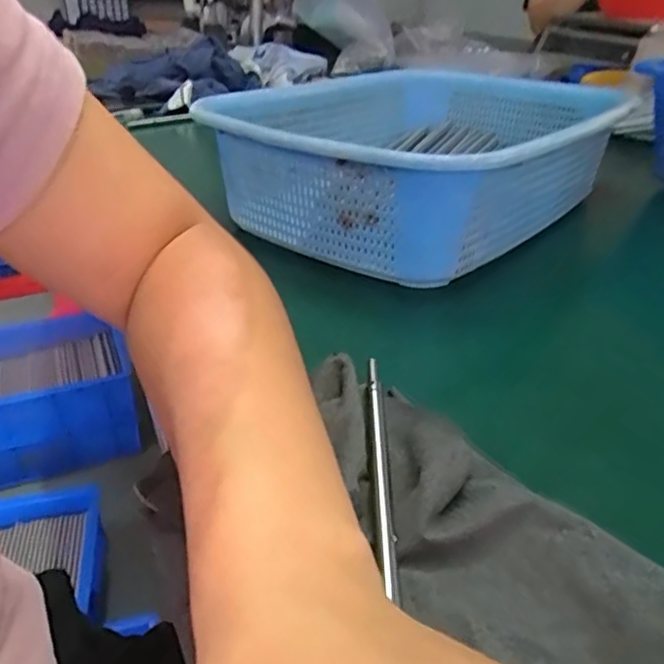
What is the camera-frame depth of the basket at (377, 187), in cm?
50.1
